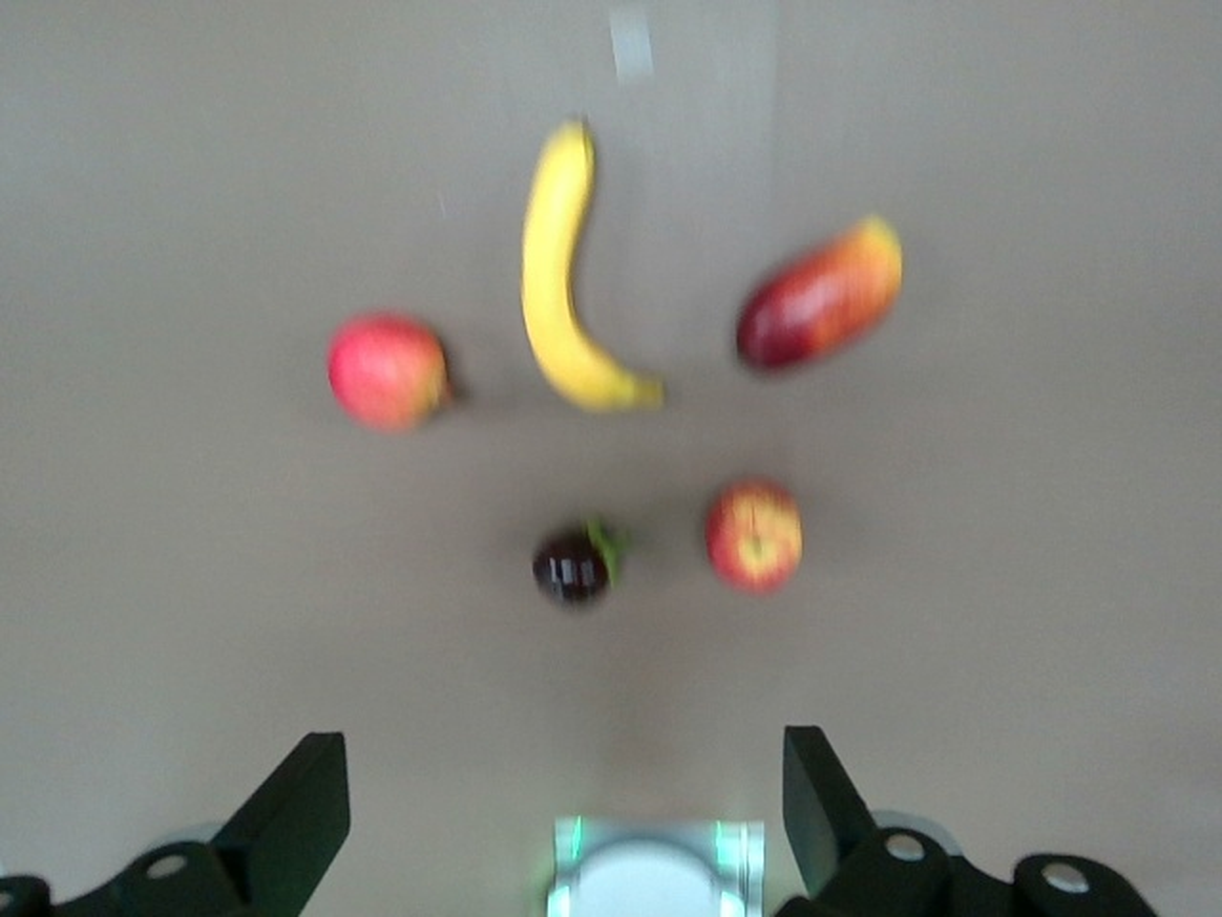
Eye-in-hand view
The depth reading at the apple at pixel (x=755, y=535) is 50.9 cm.
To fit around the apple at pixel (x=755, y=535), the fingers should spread 6.7 cm.
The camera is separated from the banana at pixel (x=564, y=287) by 49.8 cm.
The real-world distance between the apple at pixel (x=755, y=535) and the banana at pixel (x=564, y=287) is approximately 21.3 cm.
